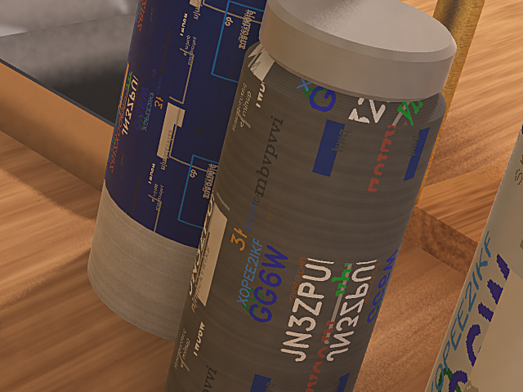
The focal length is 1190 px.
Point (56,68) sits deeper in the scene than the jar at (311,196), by 11.4 inches.
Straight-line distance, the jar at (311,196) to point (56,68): 12.6 inches.
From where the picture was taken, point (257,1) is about 14.8 inches away.
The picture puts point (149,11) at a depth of 15.8 inches.
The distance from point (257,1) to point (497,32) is 21.2 inches.
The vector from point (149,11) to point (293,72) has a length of 3.6 inches.
